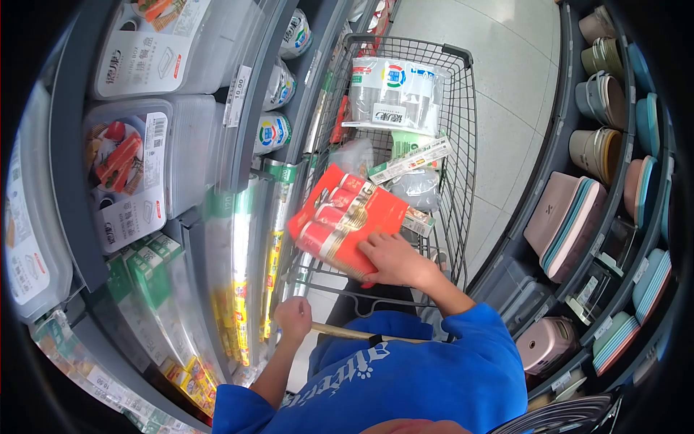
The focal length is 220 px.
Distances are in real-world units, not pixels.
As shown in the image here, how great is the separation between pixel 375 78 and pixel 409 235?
1.729 feet

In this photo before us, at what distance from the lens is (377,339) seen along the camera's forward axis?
19.76 inches

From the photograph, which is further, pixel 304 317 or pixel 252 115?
pixel 304 317

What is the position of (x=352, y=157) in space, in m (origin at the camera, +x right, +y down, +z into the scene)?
(0.022, -0.212, 0.678)

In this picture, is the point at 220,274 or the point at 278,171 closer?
the point at 220,274

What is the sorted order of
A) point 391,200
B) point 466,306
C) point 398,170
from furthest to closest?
point 398,170 > point 391,200 > point 466,306

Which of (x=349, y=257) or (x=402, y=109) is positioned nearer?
(x=349, y=257)

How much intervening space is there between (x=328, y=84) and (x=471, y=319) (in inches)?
32.81

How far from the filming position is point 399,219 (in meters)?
0.60

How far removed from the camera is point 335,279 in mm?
1866

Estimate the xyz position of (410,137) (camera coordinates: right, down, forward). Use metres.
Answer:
(0.230, -0.306, 0.715)

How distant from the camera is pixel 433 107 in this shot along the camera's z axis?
65.7 centimetres

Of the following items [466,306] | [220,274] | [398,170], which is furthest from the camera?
[398,170]

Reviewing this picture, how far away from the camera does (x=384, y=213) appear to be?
0.60 meters

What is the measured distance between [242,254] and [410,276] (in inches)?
16.38

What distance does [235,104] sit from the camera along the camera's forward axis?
27.8 cm

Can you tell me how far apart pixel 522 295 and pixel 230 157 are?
1.51m

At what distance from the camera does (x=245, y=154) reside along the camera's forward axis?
1.133ft

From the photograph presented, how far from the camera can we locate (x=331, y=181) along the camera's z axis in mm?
632

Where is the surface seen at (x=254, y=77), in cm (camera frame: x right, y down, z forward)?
(-14.3, -23.3, 27.4)

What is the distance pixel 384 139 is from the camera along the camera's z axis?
2.725 ft

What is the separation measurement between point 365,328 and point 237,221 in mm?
451

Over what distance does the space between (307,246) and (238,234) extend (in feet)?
0.58
